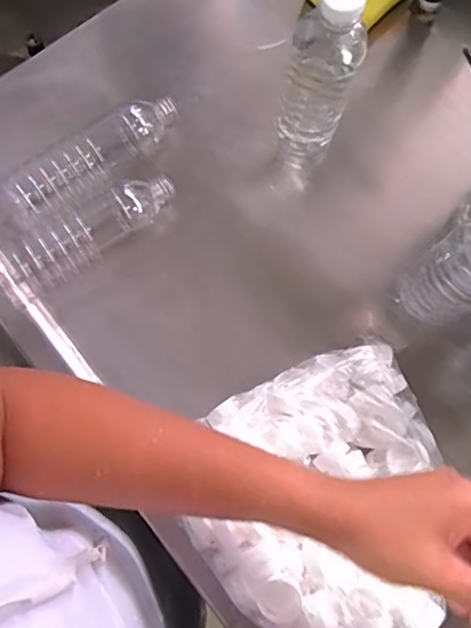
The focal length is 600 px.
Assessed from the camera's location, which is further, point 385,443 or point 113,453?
point 385,443

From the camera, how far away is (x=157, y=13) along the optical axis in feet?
1.960

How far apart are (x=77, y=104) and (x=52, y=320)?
0.747ft

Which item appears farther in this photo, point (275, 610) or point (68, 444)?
point (275, 610)

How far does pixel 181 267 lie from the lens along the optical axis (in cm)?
55.4

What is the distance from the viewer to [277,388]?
1.580ft

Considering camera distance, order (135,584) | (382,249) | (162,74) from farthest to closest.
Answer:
(382,249)
(162,74)
(135,584)

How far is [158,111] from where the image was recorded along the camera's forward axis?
1.808 ft

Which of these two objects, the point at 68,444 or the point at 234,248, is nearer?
the point at 68,444

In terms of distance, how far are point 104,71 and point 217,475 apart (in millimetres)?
430

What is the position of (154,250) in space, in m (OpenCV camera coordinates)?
(-0.077, -0.060, 0.562)

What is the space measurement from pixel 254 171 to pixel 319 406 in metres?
0.235

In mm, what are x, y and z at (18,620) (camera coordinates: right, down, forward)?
(-93, 130, 252)

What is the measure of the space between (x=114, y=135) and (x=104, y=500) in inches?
13.41

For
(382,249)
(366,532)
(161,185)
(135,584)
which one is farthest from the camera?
(382,249)

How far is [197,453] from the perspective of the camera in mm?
355

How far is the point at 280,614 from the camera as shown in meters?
0.432

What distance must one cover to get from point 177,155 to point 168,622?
0.553 metres

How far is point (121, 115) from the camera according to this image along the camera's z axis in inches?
21.28

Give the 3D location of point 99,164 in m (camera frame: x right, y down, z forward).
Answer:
(-0.127, -0.139, 0.545)

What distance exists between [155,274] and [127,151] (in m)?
0.122

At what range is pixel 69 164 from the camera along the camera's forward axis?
53.3 cm

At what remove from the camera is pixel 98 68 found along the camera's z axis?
0.587 m
